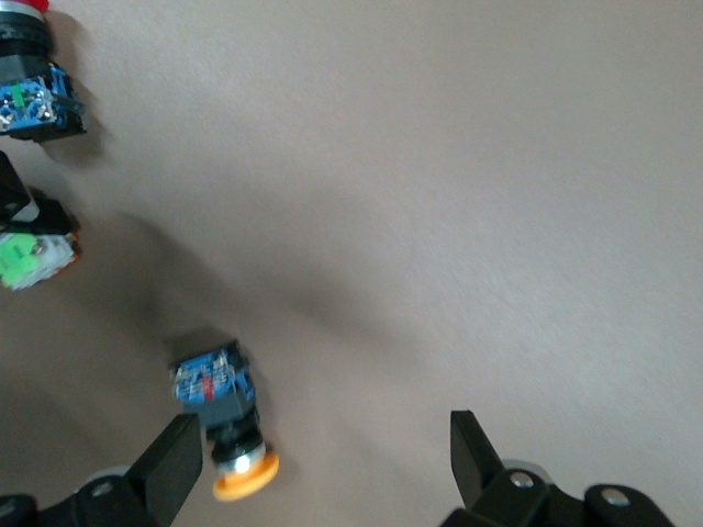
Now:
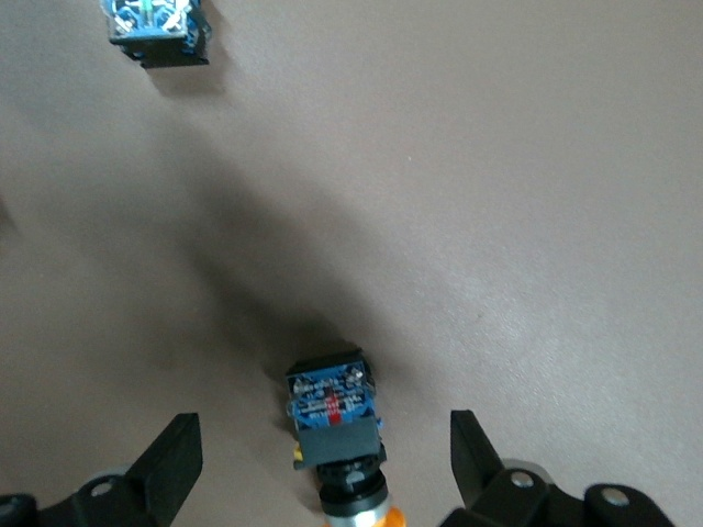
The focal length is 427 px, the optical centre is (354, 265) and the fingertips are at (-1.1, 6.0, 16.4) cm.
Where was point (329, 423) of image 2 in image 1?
[204, 399]
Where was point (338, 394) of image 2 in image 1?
[208, 378]
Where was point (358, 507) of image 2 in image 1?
[236, 454]
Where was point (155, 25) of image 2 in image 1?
[29, 117]
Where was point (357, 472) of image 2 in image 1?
[232, 431]
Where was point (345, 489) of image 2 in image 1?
[223, 442]
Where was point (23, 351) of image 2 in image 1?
out of view
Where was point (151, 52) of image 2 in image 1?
[34, 134]
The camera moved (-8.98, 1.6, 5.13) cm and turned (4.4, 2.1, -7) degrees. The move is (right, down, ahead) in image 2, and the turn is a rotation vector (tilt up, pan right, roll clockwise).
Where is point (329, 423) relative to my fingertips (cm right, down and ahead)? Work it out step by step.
Same point in image 1: (204, 399)
Lens distortion: small
Corrected for the turn = (204, 399) rotated by (-4.4, -2.1, 7) degrees = (164, 417)
Shift in x = 164 − 329 = -165 px
Pixels from centre = 164 − 354 = -190 px
Depth = (focal length × move right − pixels from centre × move ahead) / shift = (427 × (-8.98) − (-190) × 5.13) / (-165) = (-3834.46 − (-974.7)) / (-165) = -2859.76 / (-165) = 17.3 cm
Right of the camera = (x − centre x) × depth / focal length = (329 − 354) × 17.3 / 427 = -1.0 cm
Down from the camera = (y − centre y) × depth / focal length = (423 − 265) × 17.3 / 427 = 6.4 cm
From the fingertips = (right, down, depth) − fingertips = (-1.0, 6.4, 17.3) − (-1.1, 6.0, 16.4) = (0.1, 0.4, 0.9) cm
Between the fingers? maybe
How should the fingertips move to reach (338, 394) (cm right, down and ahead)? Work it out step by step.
Same point in image 1: (208, 378)
Lens distortion: small
Corrected for the turn = (208, 378) rotated by (-4.4, -2.1, 7) degrees = (172, 395)
Shift in x = 172 − 338 = -166 px
Pixels from centre = 172 − 354 = -182 px
Depth = (focal length × move right − pixels from centre × move ahead) / shift = (427 × (-8.98) − (-182) × 5.13) / (-166) = (-3834.46 − (-933.66)) / (-166) = -2900.8 / (-166) = 17.5 cm
Right of the camera = (x − centre x) × depth / focal length = (338 − 354) × 17.5 / 427 = -0.7 cm
Down from the camera = (y − centre y) × depth / focal length = (394 − 265) × 17.5 / 427 = 5.3 cm
From the fingertips = (right, down, depth) − fingertips = (-0.7, 5.3, 17.5) − (-1.1, 6.0, 16.4) = (0.4, -0.7, 1.1) cm
Between the fingers? maybe
